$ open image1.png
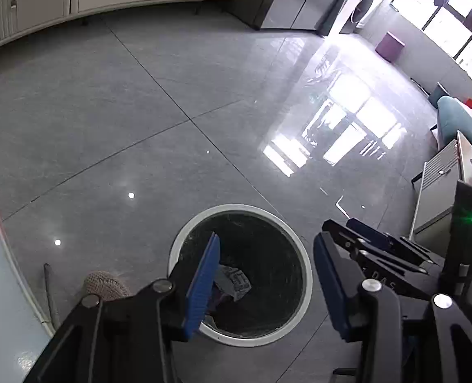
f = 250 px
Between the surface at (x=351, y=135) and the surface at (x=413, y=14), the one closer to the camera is the surface at (x=351, y=135).
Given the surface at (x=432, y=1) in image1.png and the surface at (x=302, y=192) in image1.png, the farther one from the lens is the surface at (x=432, y=1) in image1.png.
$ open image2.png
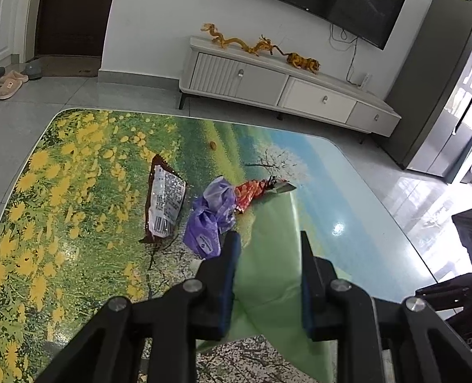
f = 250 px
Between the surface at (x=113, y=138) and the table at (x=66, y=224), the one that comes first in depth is the table at (x=66, y=224).
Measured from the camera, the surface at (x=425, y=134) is 5.3 ft away.
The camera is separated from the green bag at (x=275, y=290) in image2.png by 0.3 ft.
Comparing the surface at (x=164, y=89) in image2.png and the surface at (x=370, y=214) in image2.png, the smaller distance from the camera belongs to the surface at (x=370, y=214) in image2.png.
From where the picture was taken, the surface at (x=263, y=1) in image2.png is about 4.3 ft away.
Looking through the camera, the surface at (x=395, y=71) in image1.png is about 8.4 ft away.
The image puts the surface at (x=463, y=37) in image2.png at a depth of 3.5 ft.
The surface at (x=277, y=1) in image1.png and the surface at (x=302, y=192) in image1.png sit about 4.6 ft from each other.
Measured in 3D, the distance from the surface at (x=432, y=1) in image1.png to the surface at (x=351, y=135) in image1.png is 10.2 ft.
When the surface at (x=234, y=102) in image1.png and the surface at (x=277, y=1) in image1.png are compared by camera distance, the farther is the surface at (x=277, y=1) in image1.png.
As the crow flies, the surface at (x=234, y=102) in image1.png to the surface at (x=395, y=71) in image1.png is 9.4 ft.
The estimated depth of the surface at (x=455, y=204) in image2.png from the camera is 5.8 ft.
